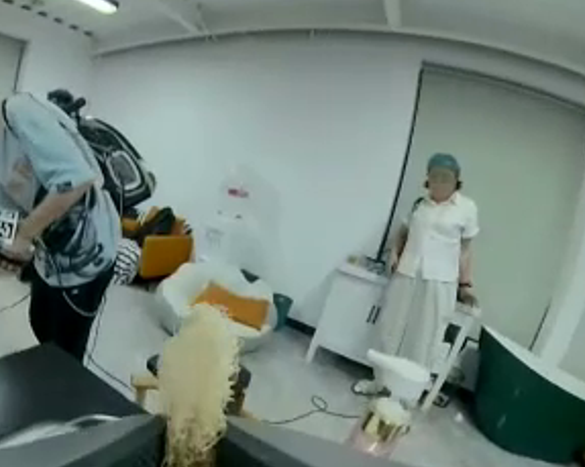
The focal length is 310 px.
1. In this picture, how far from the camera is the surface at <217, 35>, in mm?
3127
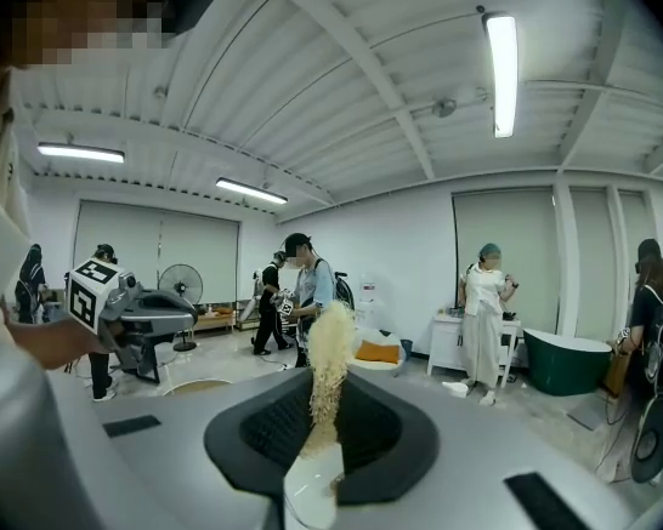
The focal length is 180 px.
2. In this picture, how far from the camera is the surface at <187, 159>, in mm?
2099
